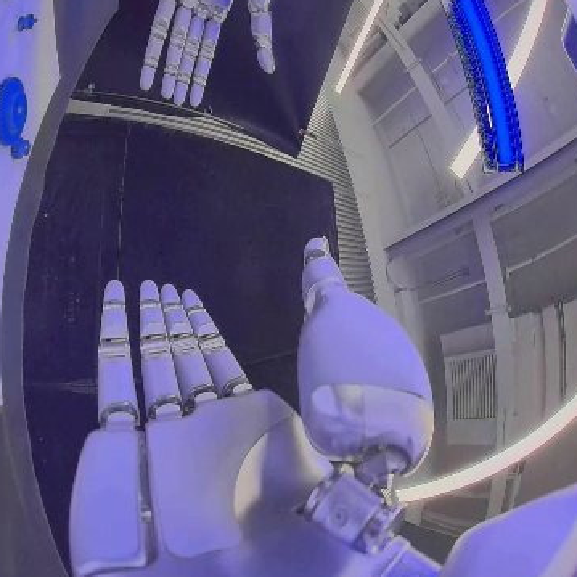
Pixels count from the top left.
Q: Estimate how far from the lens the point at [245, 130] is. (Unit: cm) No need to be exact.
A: The depth is 97 centimetres.
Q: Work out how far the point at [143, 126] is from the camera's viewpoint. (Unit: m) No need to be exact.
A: Roughly 0.65 metres.
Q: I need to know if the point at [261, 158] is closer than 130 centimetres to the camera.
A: yes
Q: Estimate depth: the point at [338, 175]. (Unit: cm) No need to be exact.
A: It's 153 centimetres away.
